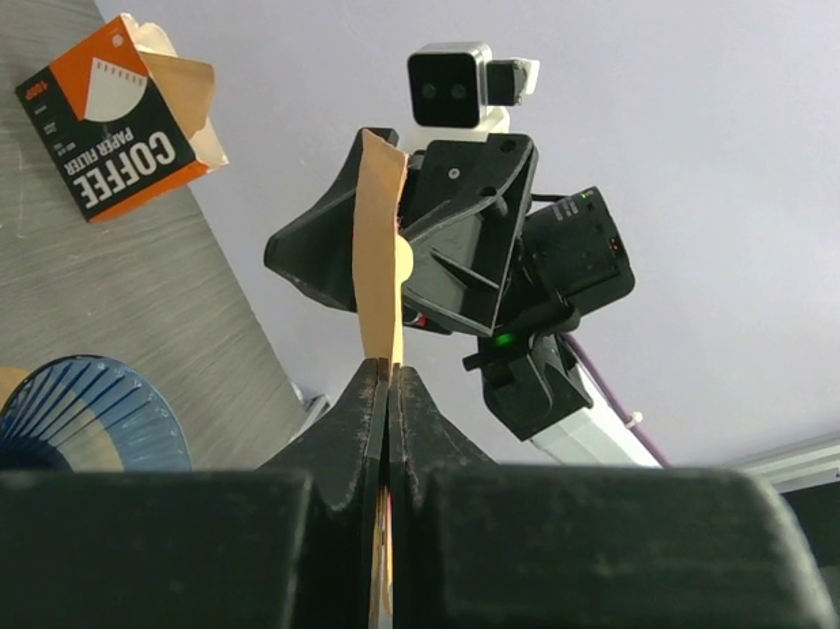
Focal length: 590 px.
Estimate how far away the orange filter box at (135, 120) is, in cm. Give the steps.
Actual span ≈ 14.0 cm
Opposite edges: (90, 36), (172, 188)
Apparent span = √((172 - 90)² + (188 - 36)²) = 173 px
Distance from the camera = focal length × actual span / apparent span = 590 × 14.0 / 173 = 47.7 cm
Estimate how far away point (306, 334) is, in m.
0.818
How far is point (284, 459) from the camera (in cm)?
8.4
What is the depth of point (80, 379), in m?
0.242
